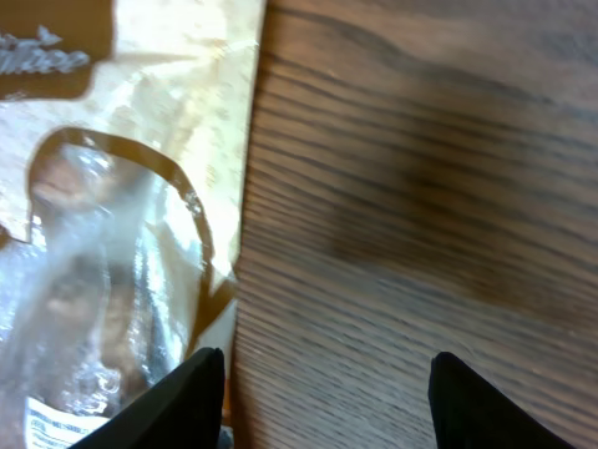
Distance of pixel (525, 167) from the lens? About 104 millimeters from the camera.
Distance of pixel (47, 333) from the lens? About 161 millimeters from the camera.
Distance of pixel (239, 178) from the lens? About 131 millimeters from the camera.
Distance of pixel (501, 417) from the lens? About 60 millimeters from the camera.
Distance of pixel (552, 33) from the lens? About 97 millimeters from the camera.
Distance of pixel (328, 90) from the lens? About 122 millimeters from the camera.
